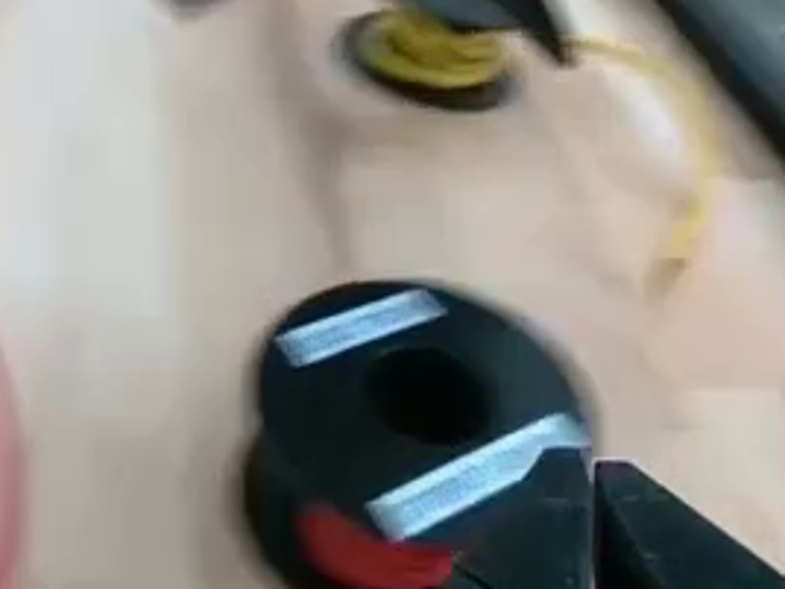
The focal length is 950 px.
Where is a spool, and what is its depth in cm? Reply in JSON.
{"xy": [417, 397], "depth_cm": 19.2}
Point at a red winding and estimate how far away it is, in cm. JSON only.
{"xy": [385, 567], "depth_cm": 16.6}
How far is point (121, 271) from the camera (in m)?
0.23
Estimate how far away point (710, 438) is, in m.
0.25
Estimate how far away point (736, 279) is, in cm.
30.5
